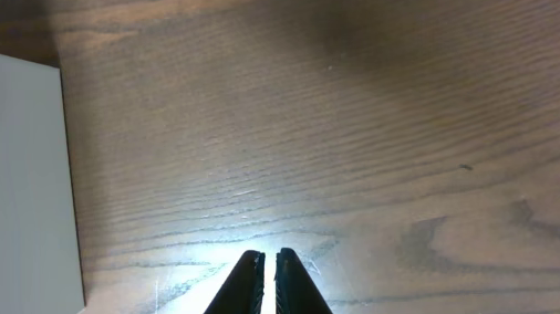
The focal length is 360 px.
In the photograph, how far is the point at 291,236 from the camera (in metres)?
0.266

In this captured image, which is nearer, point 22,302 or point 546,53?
point 22,302

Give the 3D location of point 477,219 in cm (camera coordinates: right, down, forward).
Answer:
(14.0, 4.4, 26.1)

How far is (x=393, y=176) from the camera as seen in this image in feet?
0.855

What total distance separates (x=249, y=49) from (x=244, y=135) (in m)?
0.063

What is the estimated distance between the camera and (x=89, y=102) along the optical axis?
264mm

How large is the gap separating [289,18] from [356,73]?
0.062 m

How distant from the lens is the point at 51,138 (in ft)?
0.808

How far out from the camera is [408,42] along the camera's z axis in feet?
0.830

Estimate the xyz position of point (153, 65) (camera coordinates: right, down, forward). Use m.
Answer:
(-0.094, -0.068, 0.260)

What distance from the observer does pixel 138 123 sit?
10.38 inches

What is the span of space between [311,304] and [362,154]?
203 mm

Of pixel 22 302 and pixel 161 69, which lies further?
pixel 161 69

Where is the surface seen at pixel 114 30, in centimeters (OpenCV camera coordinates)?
(-12.3, -9.4, 25.9)

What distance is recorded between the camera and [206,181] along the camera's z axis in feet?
0.870

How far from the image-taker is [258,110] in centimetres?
26.0

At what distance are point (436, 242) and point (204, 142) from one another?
0.601 feet

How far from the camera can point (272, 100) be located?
25.9cm

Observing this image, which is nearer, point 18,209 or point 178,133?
point 18,209

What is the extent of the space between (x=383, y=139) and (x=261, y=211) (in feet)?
0.335

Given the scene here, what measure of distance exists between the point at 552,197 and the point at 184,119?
268mm
